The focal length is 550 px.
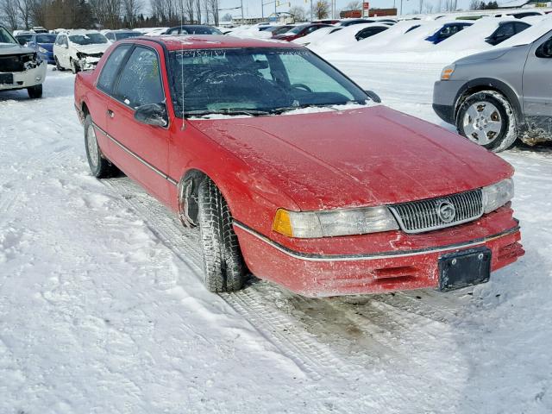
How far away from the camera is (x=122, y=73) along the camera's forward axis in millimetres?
4797

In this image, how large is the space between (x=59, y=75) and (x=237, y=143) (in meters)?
16.4

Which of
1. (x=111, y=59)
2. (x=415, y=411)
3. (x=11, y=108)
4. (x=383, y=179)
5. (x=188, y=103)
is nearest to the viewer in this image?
(x=415, y=411)

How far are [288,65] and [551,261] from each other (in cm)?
240

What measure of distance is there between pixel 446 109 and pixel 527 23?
1443cm

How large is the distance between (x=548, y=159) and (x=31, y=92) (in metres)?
10.4

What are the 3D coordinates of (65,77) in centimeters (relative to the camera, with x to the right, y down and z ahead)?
(-648, -400, 1706)

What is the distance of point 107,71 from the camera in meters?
5.23

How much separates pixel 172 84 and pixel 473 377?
2641 mm

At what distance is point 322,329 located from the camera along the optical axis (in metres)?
2.99

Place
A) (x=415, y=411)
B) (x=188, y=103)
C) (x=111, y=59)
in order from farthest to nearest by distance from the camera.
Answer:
(x=111, y=59)
(x=188, y=103)
(x=415, y=411)

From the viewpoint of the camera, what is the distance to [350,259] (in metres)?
2.64

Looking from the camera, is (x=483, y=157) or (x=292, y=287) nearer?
(x=292, y=287)

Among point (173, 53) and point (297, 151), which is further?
point (173, 53)

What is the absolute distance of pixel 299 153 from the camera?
3.06 meters

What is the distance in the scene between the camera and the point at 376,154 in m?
3.07

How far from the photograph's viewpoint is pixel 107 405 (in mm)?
2387

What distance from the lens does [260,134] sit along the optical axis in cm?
335

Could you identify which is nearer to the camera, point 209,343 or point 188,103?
point 209,343

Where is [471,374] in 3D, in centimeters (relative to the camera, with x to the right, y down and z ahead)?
(91, 79, 259)

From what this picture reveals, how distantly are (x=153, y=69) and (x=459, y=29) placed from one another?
21.5m

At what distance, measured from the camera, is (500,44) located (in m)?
18.0

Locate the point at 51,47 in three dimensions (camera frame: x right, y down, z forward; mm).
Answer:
(-8972, -6354, 22094)
